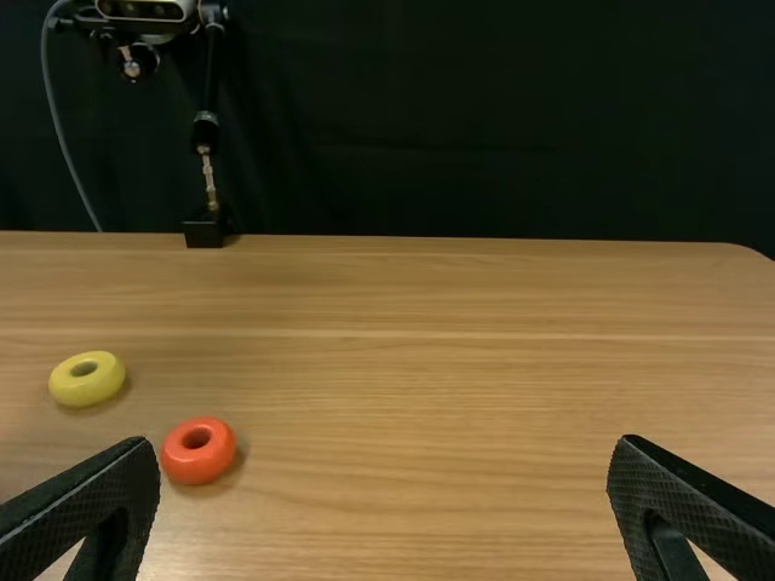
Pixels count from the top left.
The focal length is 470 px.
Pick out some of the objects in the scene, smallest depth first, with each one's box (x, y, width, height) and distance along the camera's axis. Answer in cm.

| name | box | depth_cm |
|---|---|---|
| red ring | [161, 418, 75, 66] | 27.7 |
| yellow ring | [48, 351, 78, 56] | 33.5 |

